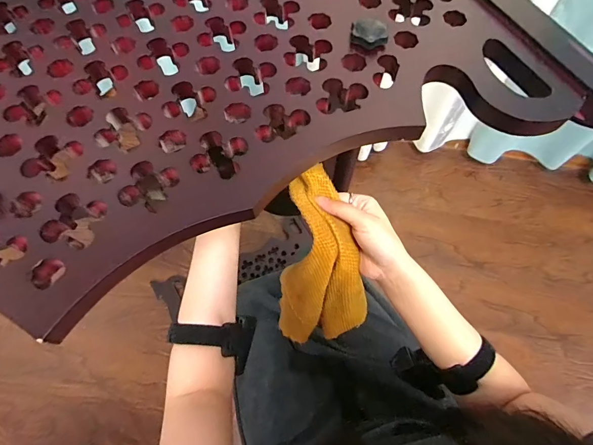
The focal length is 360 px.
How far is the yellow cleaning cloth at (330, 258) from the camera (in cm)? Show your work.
Edges: (324, 169), (324, 337)
Real span ≈ 19.6 cm
Span in the image = 337 - 169 = 168 px
Depth = focal length * real span / span in the image = 360 * 19.6 / 168 = 42.0 cm
